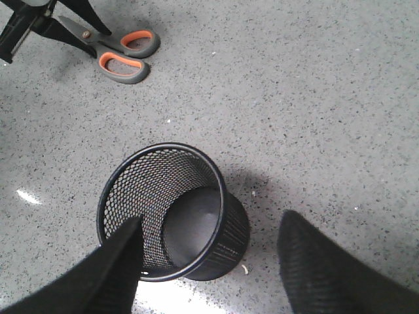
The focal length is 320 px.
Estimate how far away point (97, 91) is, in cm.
39.6
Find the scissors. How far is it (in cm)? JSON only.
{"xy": [121, 55], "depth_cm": 39.4}
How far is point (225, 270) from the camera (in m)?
0.254
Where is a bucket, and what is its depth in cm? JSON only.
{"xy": [232, 242], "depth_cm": 23.1}
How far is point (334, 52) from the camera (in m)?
0.326
